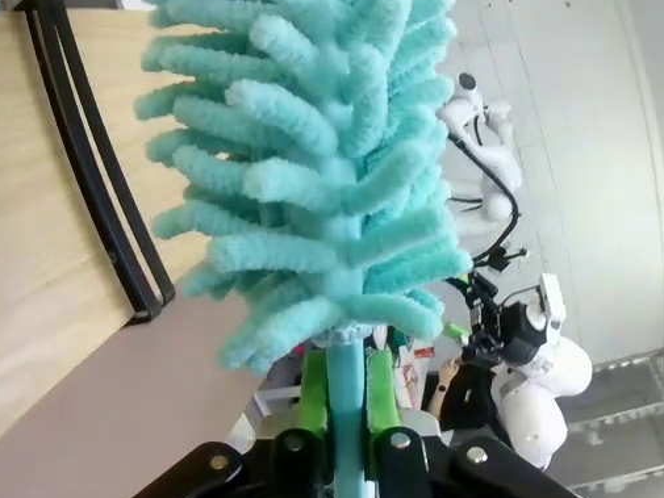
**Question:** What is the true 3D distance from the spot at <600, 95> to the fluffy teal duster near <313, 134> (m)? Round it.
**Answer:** 4.4 meters or so.

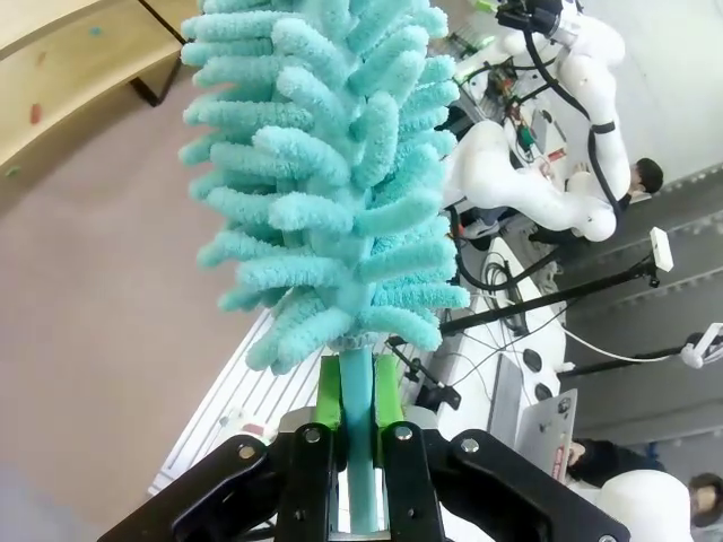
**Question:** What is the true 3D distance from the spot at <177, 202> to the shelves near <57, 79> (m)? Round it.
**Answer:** 0.3 meters or so.

